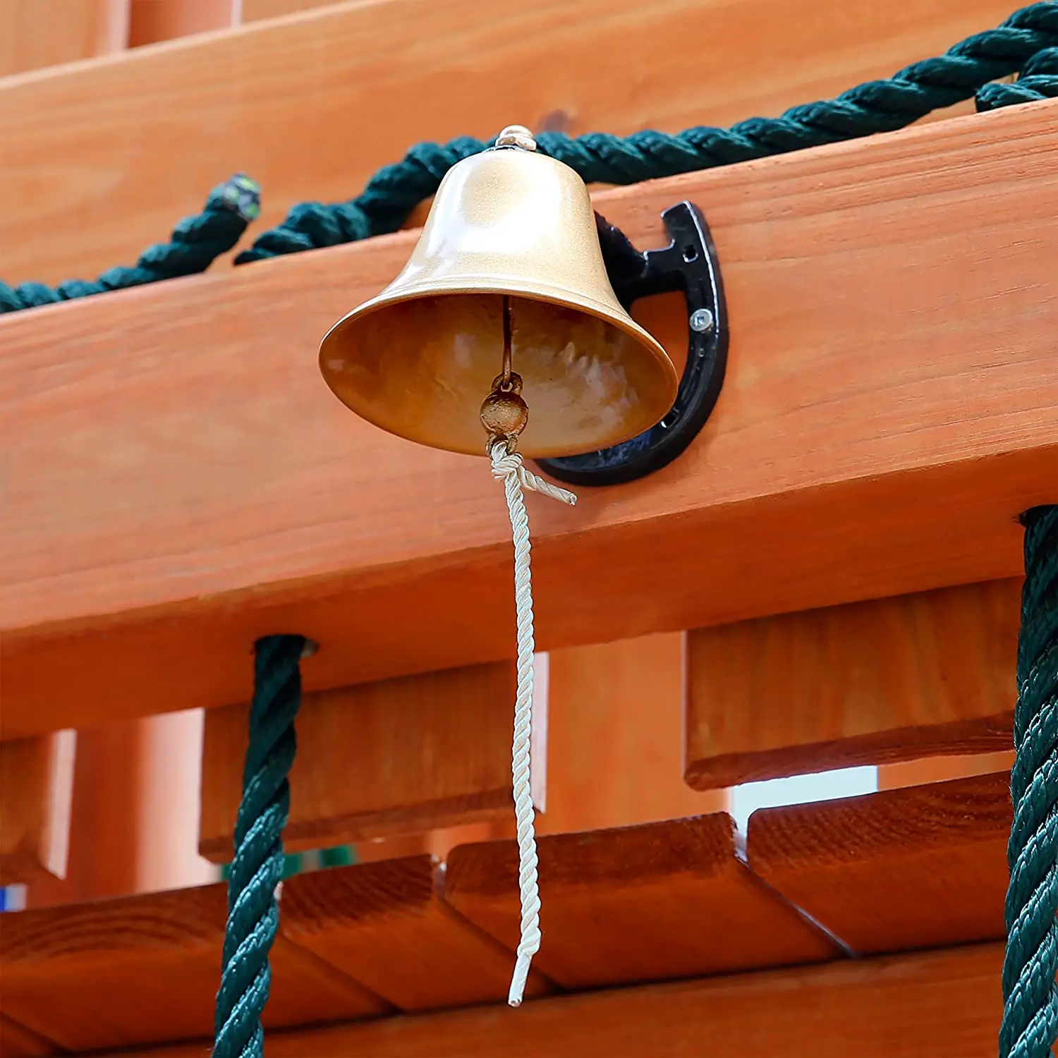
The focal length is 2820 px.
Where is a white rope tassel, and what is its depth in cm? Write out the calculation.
Position in the image: (525, 700)
Edges: (516, 454), (520, 1000)
Size in the image = sqrt((520 - 516)^2 + (1000 - 454)^2) = 546 px
Real size ≈ 21.4 cm
Distance = focal length * real size / size in the image = 2820 * 21.4 / 546 = 110.5 cm
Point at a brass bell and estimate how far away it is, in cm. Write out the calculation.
Position in the image: (494, 288)
Edges: (326, 336), (647, 332)
Size in the image = sqrt((647 - 326)^2 + (336 - 332)^2) = 321 px
Real size ≈ 13.9 cm
Distance = focal length * real size / size in the image = 2820 * 13.9 / 321 = 122.1 cm
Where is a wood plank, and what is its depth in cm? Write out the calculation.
Position in the image: (635, 905)
Edges: (444, 886), (835, 949)
Size in the image = sqrt((835 - 444)^2 + (949 - 886)^2) = 396 px
Real size ≈ 19.1 cm
Distance = focal length * real size / size in the image = 2820 * 19.1 / 396 = 136.0 cm
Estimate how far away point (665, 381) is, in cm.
118.5
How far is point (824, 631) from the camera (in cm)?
132.0
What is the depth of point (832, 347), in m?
1.203
